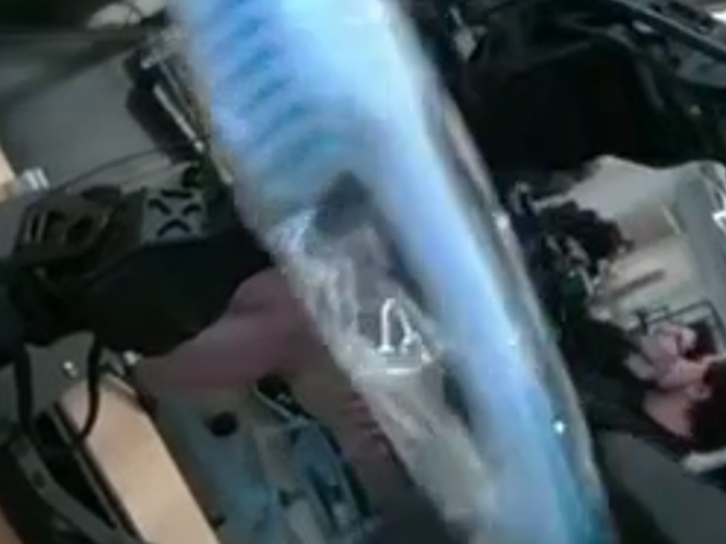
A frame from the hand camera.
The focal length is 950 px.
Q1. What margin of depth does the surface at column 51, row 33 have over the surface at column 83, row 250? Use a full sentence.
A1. Along the optical axis, the surface at column 51, row 33 is offset behind the surface at column 83, row 250 by 63.4in.

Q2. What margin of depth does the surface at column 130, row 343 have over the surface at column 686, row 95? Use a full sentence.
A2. Along the optical axis, the surface at column 130, row 343 is offset behind the surface at column 686, row 95 by 5.3in.

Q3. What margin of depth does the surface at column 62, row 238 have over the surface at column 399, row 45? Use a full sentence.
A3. Along the optical axis, the surface at column 62, row 238 is offset behind the surface at column 399, row 45 by 16.8in.

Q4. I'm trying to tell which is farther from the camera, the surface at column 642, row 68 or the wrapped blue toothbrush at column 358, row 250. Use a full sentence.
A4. For the surface at column 642, row 68 versus the wrapped blue toothbrush at column 358, row 250, the deeper object is the surface at column 642, row 68.

